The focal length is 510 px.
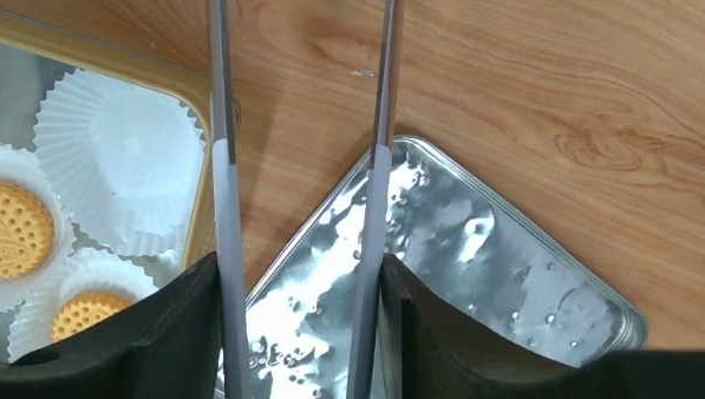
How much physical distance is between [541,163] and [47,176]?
0.228 m

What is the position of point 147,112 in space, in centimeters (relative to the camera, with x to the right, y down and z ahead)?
(-9.3, -3.9, 22.3)

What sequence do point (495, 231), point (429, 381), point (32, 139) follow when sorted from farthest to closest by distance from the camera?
point (495, 231)
point (32, 139)
point (429, 381)

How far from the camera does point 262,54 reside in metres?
0.229

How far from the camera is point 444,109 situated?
0.243 m

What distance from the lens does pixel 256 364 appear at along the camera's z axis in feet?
0.914

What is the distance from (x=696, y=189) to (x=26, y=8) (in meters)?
0.331

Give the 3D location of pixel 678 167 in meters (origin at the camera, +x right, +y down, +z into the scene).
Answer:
(0.161, -0.016, 0.259)

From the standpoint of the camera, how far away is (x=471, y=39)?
0.233m

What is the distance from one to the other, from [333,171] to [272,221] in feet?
0.132

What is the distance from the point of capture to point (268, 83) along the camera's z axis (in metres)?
0.233

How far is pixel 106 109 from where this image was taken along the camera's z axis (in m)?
0.213

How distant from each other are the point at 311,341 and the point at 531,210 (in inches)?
5.32

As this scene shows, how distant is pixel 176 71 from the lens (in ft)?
0.728

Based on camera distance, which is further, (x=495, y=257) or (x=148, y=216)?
(x=495, y=257)

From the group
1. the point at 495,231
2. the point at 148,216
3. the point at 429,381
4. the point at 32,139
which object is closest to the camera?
the point at 429,381

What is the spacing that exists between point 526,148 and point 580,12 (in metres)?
0.065

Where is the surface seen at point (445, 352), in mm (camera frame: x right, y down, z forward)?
(14, 23, 77)

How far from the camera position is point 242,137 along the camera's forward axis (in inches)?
9.46

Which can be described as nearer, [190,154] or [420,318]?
[420,318]

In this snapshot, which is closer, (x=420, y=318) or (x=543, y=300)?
(x=420, y=318)

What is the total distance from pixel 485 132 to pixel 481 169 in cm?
1.8

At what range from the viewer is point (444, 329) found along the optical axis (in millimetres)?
89
